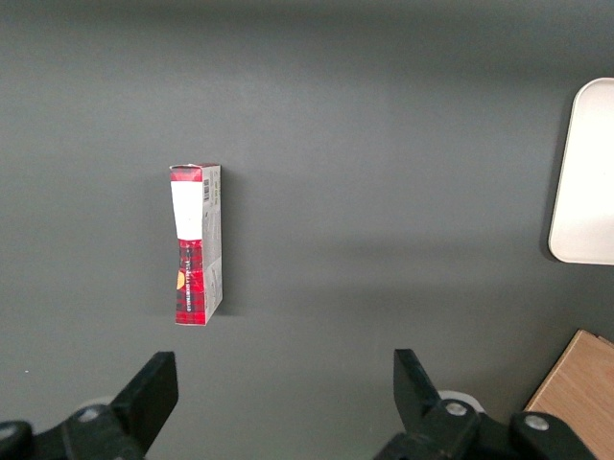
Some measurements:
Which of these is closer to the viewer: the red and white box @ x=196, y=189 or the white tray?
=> The red and white box is nearer the lens.
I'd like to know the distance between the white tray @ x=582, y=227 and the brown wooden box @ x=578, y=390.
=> Somewhere around 9.3 inches.
